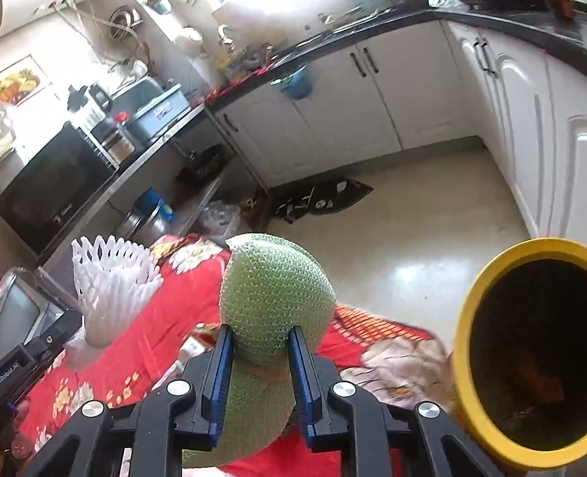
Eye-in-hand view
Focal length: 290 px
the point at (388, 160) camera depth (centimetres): 141.7
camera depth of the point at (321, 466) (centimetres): 18.3
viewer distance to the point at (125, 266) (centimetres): 14.0
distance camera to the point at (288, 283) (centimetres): 11.5
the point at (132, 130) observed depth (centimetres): 105.5
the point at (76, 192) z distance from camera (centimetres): 71.5
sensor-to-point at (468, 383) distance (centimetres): 21.9
